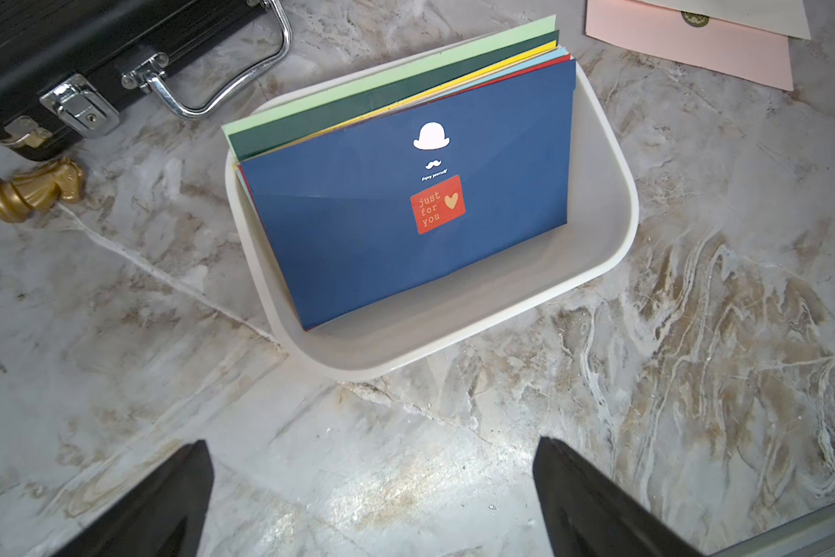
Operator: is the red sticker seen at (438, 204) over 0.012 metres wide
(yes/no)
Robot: yes
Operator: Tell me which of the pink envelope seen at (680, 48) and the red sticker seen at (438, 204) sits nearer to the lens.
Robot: the red sticker
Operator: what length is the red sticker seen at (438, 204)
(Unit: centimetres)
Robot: 3.6 centimetres
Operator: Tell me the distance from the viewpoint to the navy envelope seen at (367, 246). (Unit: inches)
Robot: 8.6 inches
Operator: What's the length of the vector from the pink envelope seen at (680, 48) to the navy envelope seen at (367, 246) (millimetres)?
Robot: 368 millimetres
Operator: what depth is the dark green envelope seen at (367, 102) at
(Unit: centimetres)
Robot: 20.3 centimetres
